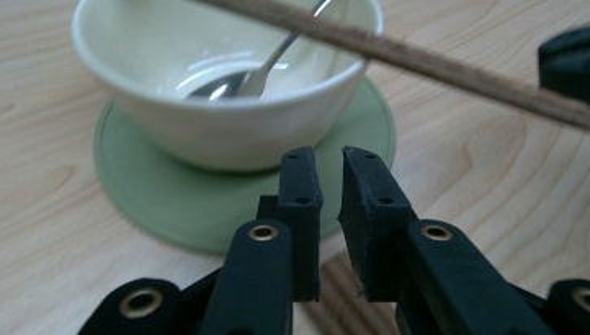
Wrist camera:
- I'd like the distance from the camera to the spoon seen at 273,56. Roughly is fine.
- 173 mm
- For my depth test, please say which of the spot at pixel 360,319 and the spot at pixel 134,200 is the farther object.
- the spot at pixel 134,200
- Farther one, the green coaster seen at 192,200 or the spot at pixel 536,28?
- the spot at pixel 536,28
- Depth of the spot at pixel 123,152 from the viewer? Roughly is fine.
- 176 mm
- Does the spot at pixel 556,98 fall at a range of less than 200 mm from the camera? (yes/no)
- yes
